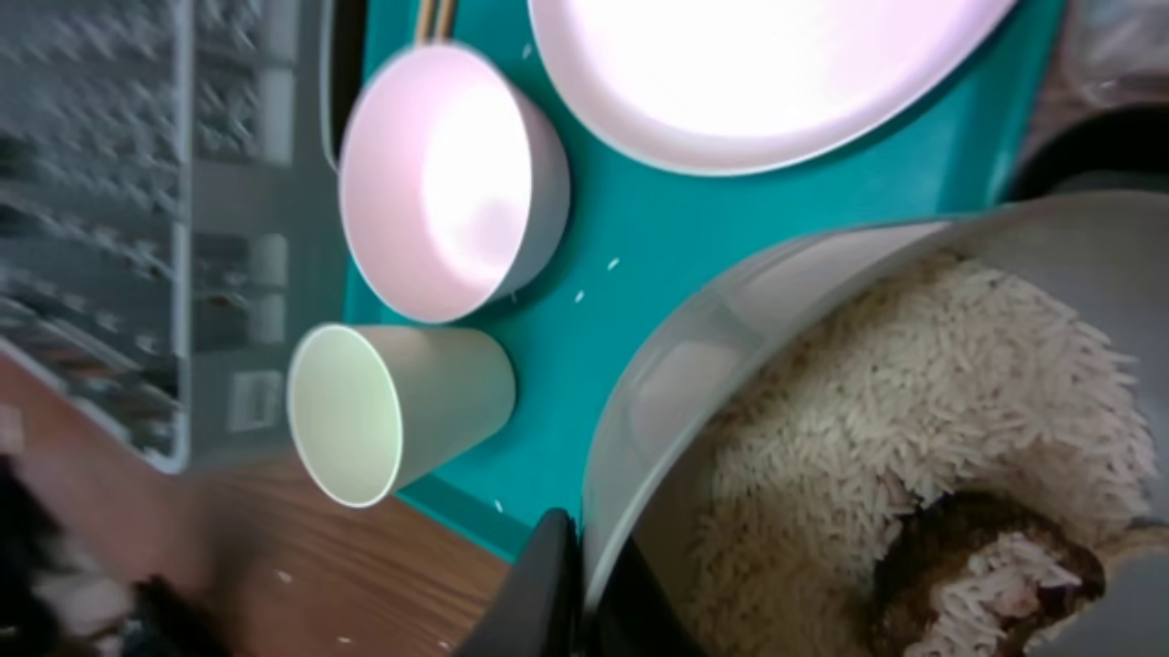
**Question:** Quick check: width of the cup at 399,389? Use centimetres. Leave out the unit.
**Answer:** 6.7

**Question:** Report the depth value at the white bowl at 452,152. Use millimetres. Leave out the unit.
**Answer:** 296

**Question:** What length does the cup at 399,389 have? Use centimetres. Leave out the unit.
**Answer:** 10.1

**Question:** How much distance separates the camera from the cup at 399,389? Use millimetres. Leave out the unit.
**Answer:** 232

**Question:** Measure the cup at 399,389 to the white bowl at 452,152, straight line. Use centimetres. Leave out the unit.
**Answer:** 12.9

